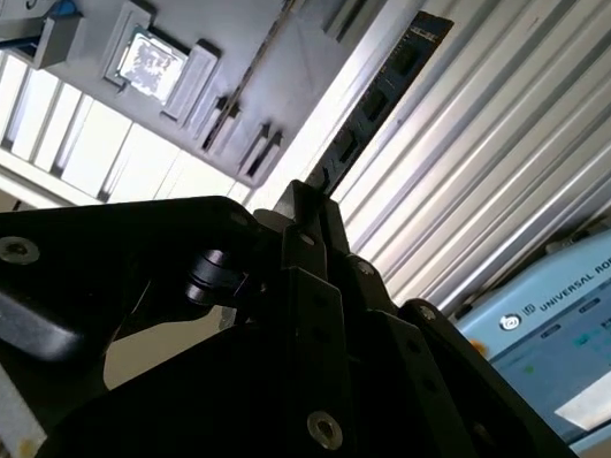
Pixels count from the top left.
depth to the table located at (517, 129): 33 cm
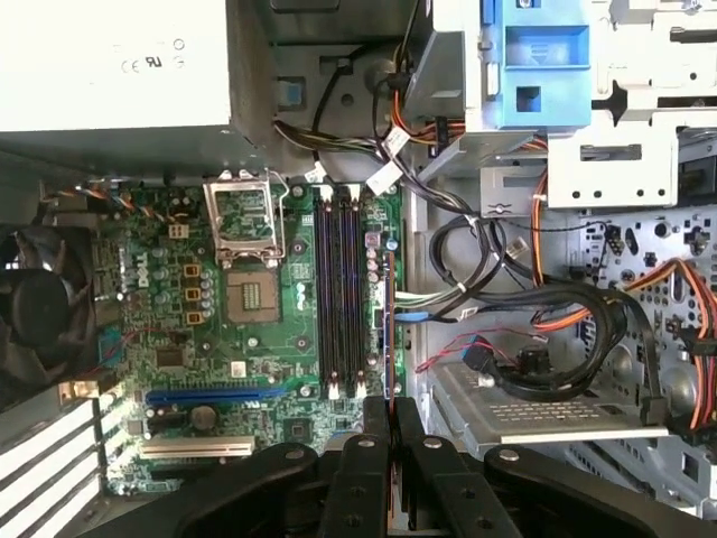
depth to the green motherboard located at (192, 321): 34 cm
